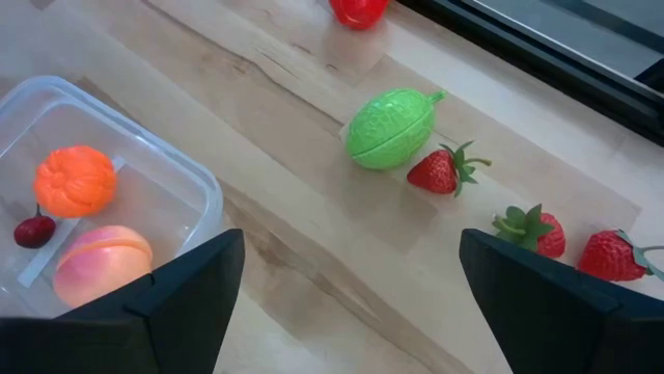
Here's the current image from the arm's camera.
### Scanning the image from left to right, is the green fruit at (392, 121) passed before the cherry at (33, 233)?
no

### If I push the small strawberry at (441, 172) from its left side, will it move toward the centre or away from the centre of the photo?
away from the centre

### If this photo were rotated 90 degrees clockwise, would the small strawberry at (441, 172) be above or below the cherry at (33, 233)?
below

